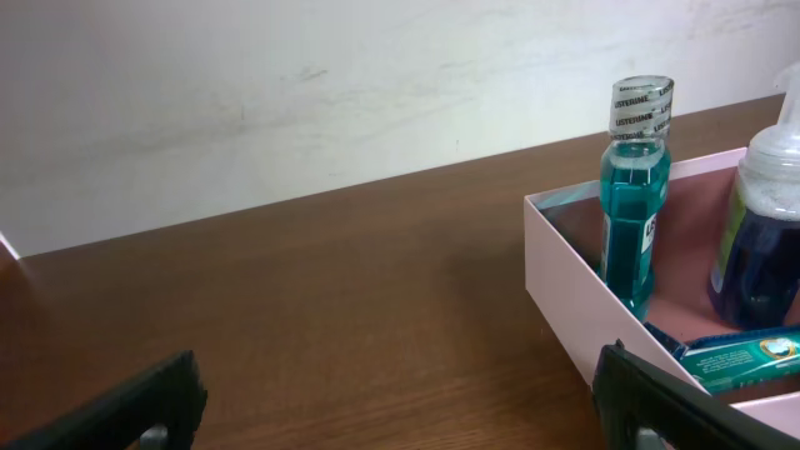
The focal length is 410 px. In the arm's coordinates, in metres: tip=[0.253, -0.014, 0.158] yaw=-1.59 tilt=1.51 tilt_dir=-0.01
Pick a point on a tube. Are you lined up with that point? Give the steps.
Tube: at (748, 354)
Going straight down, the gripper lands: below the image
Offset right in the image ≈ 0.185 m
Offset up in the image ≈ 0.104 m
Image right, in the arm's axes = (cos(yaw), sin(yaw)) = (cos(-1.59), sin(-1.59)) = (-0.019, -1.000)
Image up, in the arm's axes = (-sin(yaw), cos(yaw)) = (1.000, -0.019)
Move = offset right × image right + offset up × image up = 0.185 × (-0.019, -1.000) + 0.104 × (1.000, -0.019) = (0.100, -0.187) m
Goal = tip + move = (0.253, -0.014) + (0.100, -0.187) = (0.353, -0.201) m
Length of the move = √(0.100² + (-0.187)²) = 0.212 m
Lined up (within 0.02 m)? 0.212 ≥ 0.02, so no
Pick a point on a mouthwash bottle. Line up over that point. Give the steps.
Mouthwash bottle: at (631, 199)
Going straight down, the gripper lands: below the image
Offset right in the image ≈ 0.132 m
Offset up in the image ≈ 0.153 m
Image right, in the arm's axes = (cos(yaw), sin(yaw)) = (cos(-1.59), sin(-1.59)) = (-0.019, -1.000)
Image up, in the arm's axes = (-sin(yaw), cos(yaw)) = (1.000, -0.019)
Move = offset right × image right + offset up × image up = 0.132 × (-0.019, -1.000) + 0.153 × (1.000, -0.019) = (0.150, -0.135) m
Goal = tip + move = (0.253, -0.014) + (0.150, -0.135) = (0.403, -0.149) m
Length of the move = √(0.150² + (-0.135)²) = 0.202 m
Lined up already (within 0.02 m)? 0.202 ≥ 0.02, so no
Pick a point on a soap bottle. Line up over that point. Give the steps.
Soap bottle: at (760, 238)
Going straight down, the gripper lands: below the image
Offset right in the image ≈ 0.209 m
Offset up in the image ≈ 0.145 m
Image right, in the arm's axes = (cos(yaw), sin(yaw)) = (cos(-1.59), sin(-1.59)) = (-0.019, -1.000)
Image up, in the arm's axes = (-sin(yaw), cos(yaw)) = (1.000, -0.019)
Move = offset right × image right + offset up × image up = 0.209 × (-0.019, -1.000) + 0.145 × (1.000, -0.019) = (0.141, -0.212) m
Goal = tip + move = (0.253, -0.014) + (0.141, -0.212) = (0.394, -0.226) m
Length of the move = √(0.141² + (-0.212)²) = 0.255 m
Lined up already (within 0.02 m)? 0.255 ≥ 0.02, so no
